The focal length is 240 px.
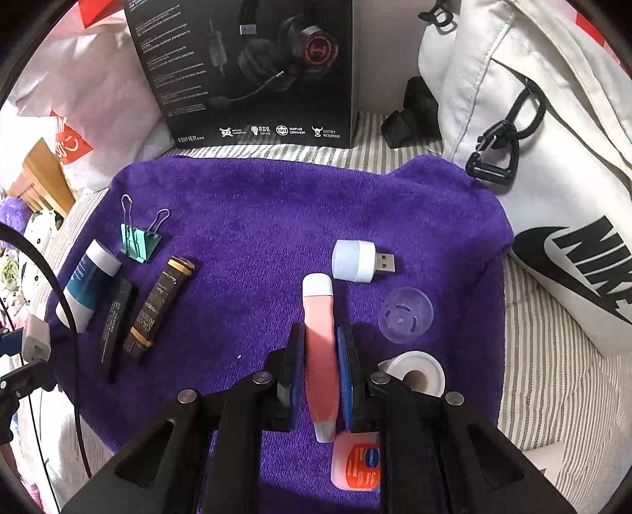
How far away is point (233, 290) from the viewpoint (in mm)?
143

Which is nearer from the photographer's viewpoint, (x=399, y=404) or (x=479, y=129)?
(x=399, y=404)

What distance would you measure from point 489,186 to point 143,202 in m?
0.279

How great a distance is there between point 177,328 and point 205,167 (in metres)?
0.119

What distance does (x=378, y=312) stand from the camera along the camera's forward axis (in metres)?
0.132

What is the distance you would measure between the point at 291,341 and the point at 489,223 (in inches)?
4.89

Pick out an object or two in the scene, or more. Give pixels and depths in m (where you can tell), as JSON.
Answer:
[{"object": "white USB light", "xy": [356, 261], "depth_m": 0.126}, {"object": "white tape roll", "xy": [415, 374], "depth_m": 0.091}, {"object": "pink tube", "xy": [321, 356], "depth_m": 0.112}, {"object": "clear cap", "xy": [405, 314]}, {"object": "small Vaseline jar", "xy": [358, 465], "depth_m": 0.080}, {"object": "black headset box", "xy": [245, 67], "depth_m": 0.143}]

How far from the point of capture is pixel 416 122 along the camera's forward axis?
19.7 centimetres

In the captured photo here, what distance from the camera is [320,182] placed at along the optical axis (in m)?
0.146

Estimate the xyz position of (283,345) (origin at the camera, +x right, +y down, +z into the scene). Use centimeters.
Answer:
(-2.0, 4.1, 12.6)

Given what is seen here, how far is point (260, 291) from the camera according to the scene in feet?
0.465

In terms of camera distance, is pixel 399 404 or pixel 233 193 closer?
pixel 399 404

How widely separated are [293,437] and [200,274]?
11.6 cm

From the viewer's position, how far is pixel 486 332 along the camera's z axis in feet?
0.327

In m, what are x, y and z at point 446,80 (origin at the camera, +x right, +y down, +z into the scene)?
(0.083, -0.123, 0.107)

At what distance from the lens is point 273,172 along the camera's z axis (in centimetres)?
15.0

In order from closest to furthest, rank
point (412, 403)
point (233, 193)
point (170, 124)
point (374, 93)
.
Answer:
point (412, 403), point (233, 193), point (170, 124), point (374, 93)

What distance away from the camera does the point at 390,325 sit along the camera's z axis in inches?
5.03
